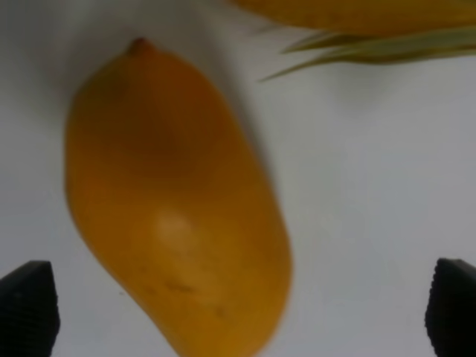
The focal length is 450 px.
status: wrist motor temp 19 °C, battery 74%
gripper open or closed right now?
It's open, with the two dark fingertips wide apart.
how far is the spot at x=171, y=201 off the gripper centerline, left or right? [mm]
Left: 21 mm
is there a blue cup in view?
No, no blue cup.
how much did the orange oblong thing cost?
The photo can't show what it cost, so I can't tell.
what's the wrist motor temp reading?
The wrist motor temp is 19 °C.
